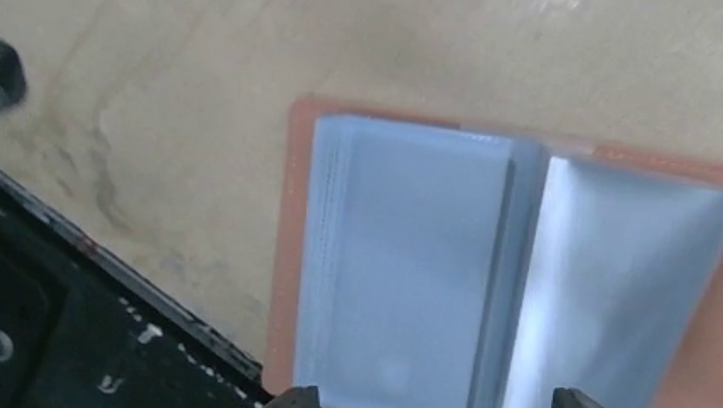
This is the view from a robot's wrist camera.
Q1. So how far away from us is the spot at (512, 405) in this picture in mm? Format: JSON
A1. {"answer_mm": 227}

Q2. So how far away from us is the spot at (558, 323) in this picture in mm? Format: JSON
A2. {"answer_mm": 216}

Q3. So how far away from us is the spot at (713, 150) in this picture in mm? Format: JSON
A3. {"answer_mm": 204}

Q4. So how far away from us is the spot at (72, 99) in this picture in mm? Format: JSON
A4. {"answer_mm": 296}

